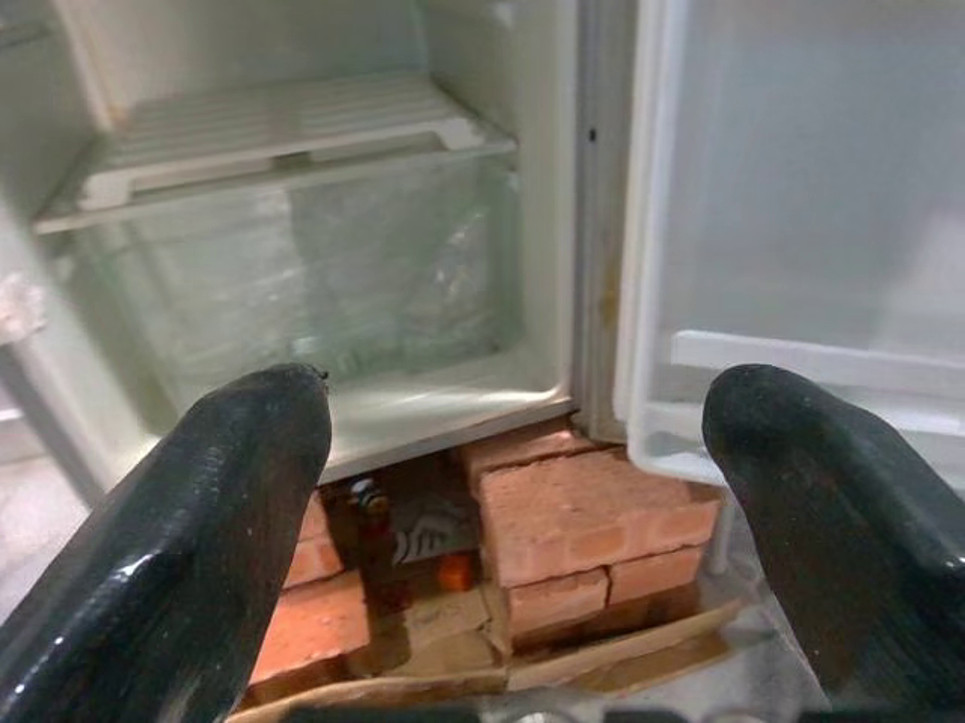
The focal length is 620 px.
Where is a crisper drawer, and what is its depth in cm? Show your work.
Location: (359, 277)
Endpoints: (124, 316), (515, 249)
Size in pixels = √((515 - 124)² + (316 - 249)²) = 397 px
Real size ≈ 34.6 cm
Depth = focal length · real size / size in pixels = 620 · 34.6 / 397 = 54.0 cm
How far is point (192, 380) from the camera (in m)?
0.565
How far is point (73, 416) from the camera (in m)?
0.451
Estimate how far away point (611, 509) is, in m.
0.563
